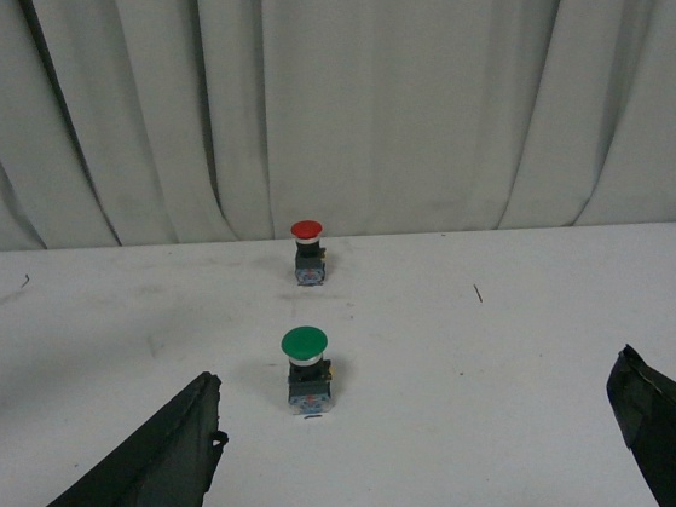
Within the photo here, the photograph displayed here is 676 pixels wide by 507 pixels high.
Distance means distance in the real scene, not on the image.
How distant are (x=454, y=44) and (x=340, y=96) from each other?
14.4 cm

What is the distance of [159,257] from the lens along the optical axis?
692mm

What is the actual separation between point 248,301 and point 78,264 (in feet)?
0.910

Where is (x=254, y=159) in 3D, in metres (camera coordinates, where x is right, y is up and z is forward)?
(-0.108, 0.122, 0.634)

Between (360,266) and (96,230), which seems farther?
(96,230)

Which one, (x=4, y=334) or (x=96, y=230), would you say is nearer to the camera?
(x=4, y=334)

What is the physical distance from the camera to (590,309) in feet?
1.786

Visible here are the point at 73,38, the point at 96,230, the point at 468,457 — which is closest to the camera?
the point at 468,457

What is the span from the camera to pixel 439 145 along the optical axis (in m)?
0.628

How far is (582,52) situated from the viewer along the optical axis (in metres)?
0.564

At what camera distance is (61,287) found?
2.077 ft

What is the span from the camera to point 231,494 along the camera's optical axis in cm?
36.4

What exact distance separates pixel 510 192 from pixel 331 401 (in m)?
0.410

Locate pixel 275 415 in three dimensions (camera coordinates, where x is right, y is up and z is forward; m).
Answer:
(-0.056, -0.145, 0.429)

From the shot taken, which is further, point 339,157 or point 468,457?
point 339,157

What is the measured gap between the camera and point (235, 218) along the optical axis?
0.694 m

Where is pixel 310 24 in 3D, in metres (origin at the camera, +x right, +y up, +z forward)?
(-0.030, 0.252, 0.537)

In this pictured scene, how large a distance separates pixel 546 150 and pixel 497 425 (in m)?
0.391

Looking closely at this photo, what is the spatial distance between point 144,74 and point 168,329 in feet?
0.968

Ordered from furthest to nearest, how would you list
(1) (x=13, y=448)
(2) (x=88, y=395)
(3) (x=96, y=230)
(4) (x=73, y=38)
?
(3) (x=96, y=230) > (4) (x=73, y=38) > (2) (x=88, y=395) > (1) (x=13, y=448)

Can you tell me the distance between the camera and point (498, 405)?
0.426 m

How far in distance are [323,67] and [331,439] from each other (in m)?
0.406

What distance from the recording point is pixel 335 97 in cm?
58.4
